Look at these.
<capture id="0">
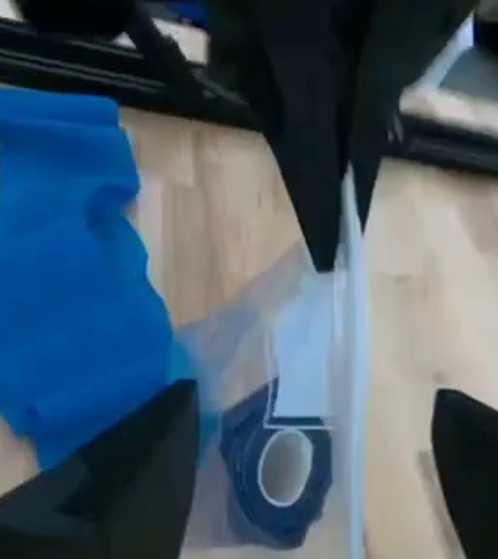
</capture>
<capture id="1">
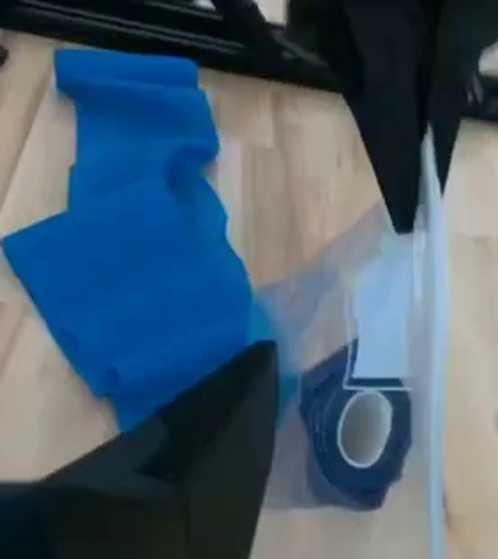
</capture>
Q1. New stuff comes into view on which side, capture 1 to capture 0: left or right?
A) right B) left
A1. A

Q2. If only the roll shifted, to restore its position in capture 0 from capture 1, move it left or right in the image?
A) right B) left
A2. B

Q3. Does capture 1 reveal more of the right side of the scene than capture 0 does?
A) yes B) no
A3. B

